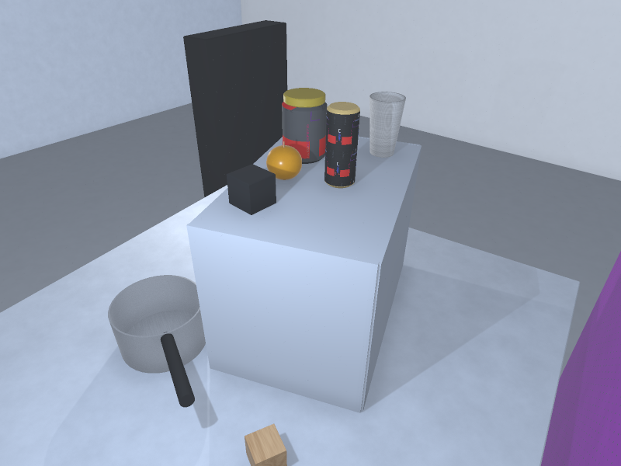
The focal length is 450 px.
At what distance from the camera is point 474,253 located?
114.4 centimetres

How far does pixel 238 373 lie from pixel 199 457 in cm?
15.7

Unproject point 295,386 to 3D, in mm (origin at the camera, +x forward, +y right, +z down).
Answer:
(772, -26, 264)

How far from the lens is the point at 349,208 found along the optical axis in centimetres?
70.5

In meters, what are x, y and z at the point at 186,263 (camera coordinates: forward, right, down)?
(1.093, -0.302, 0.075)

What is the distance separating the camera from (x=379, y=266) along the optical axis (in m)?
0.587

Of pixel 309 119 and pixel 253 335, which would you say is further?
pixel 309 119

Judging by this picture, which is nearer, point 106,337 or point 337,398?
point 337,398

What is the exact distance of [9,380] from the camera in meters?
0.799

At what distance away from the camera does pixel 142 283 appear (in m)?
0.892

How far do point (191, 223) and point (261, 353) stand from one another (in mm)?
255

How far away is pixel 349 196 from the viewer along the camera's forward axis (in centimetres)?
74.0

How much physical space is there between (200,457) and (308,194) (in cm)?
44.3

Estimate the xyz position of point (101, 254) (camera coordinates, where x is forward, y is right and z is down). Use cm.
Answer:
(223.9, -104.5, 10.7)

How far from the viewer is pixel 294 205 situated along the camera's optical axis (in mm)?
711

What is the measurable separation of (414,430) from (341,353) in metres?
0.185

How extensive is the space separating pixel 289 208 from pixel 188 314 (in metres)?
0.387

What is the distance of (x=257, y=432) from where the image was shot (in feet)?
2.194

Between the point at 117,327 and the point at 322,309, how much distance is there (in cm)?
43.5

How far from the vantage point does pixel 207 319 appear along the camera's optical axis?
75.5 cm
